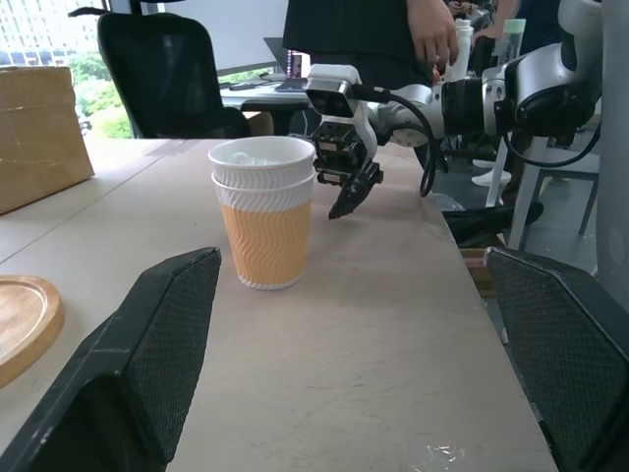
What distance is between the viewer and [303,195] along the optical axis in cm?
27.1

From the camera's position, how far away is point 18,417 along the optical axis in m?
0.192

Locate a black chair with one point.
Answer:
(166, 74)

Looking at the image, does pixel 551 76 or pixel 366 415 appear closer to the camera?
pixel 366 415

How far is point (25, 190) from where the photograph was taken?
451mm

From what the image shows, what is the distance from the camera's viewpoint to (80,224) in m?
0.399

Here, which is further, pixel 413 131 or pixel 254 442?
pixel 413 131

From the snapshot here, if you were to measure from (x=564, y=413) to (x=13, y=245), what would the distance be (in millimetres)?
446

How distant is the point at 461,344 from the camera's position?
23.1 centimetres

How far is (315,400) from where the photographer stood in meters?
0.197

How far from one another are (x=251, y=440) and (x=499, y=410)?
0.398 ft

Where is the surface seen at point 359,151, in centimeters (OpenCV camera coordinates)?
(4.1, -8.2, 37.6)

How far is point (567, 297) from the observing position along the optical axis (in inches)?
2.77

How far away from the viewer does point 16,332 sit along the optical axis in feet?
0.765

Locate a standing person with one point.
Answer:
(394, 29)

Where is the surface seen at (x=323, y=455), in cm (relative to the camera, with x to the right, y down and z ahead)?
(0.3, 9.8, 17.1)

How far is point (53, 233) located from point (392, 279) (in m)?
0.335

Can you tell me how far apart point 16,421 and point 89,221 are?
25.8cm

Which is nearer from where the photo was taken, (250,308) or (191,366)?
(191,366)
